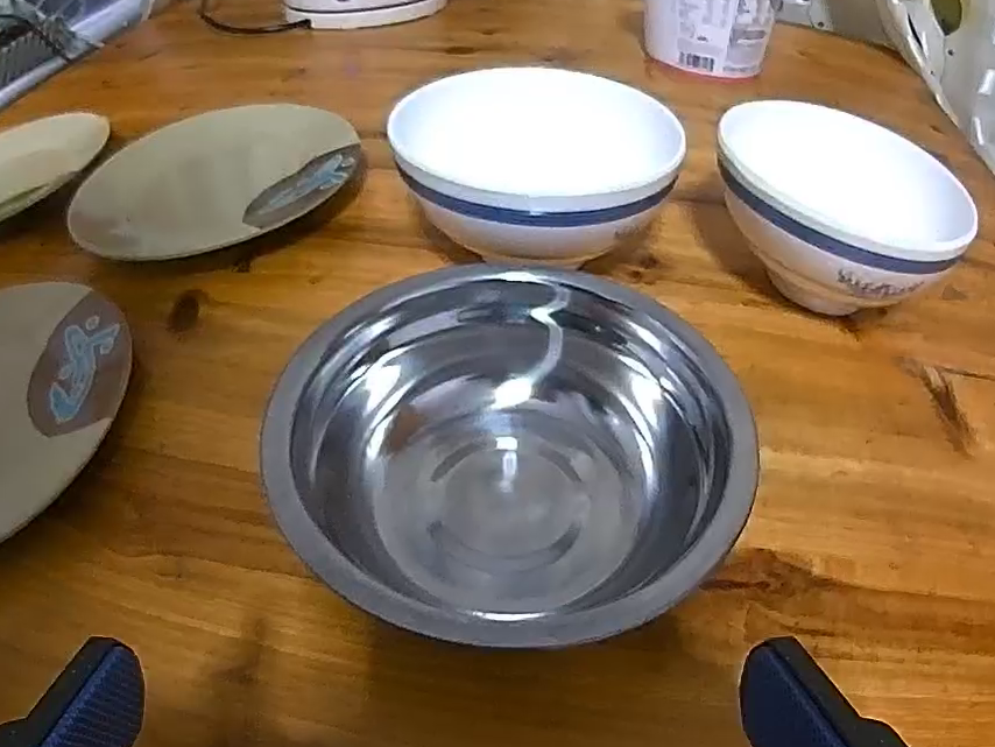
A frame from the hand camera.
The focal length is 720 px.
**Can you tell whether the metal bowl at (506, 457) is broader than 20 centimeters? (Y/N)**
N.

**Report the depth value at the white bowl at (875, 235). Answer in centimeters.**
20.2 centimeters.

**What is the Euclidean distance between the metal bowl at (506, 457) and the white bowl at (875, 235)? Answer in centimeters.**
14.7 centimeters.

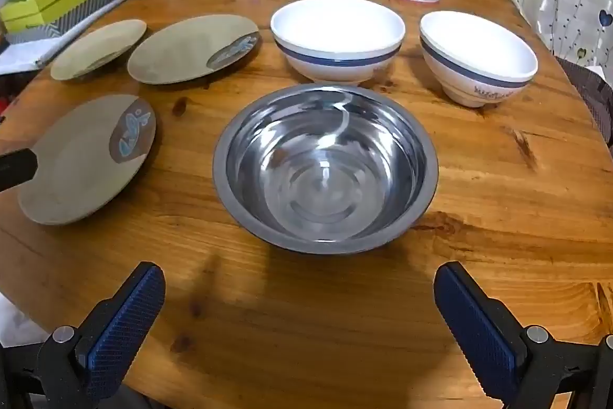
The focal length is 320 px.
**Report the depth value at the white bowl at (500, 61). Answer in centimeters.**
25.3 centimeters.

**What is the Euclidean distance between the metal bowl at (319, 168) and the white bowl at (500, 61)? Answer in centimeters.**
20.9 centimeters.

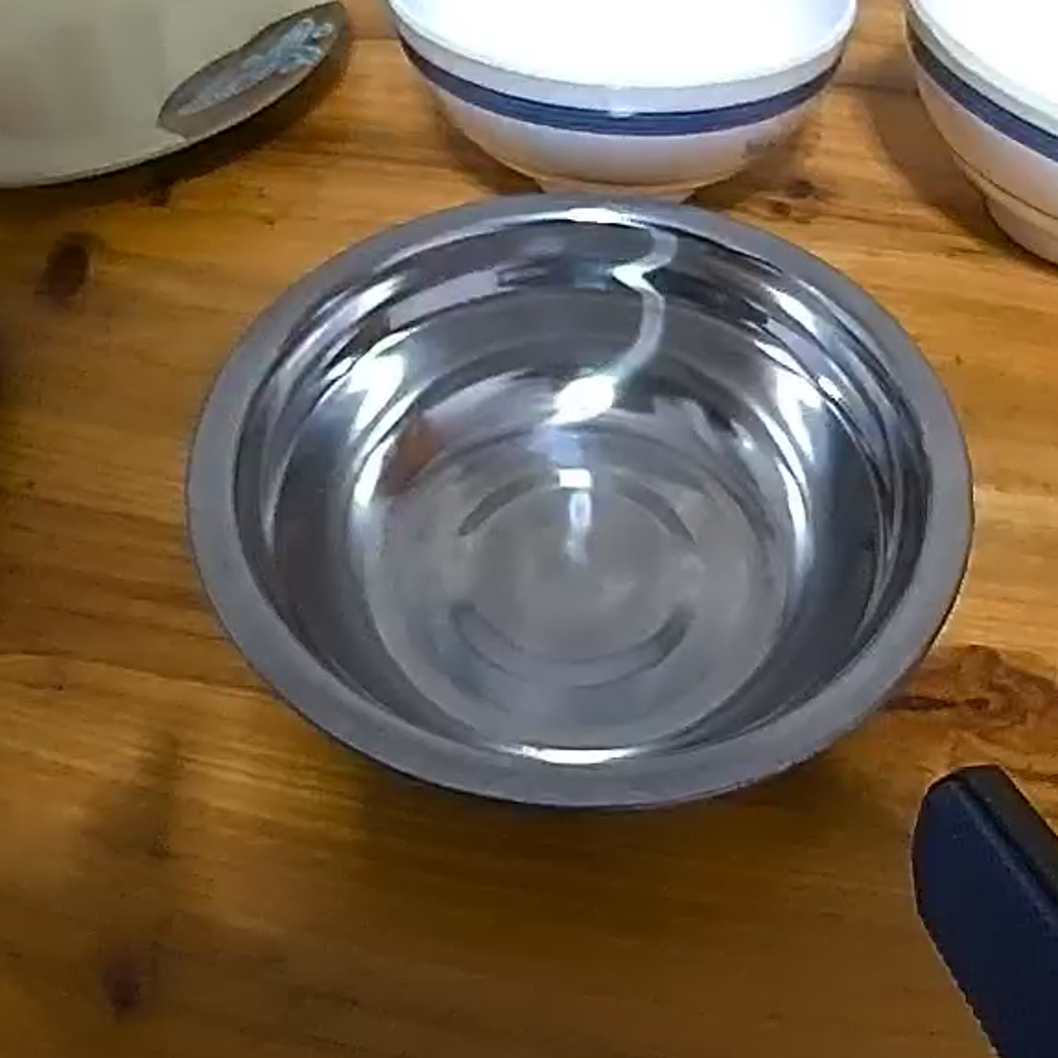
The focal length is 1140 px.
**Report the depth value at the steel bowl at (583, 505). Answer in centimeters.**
22.1 centimeters.

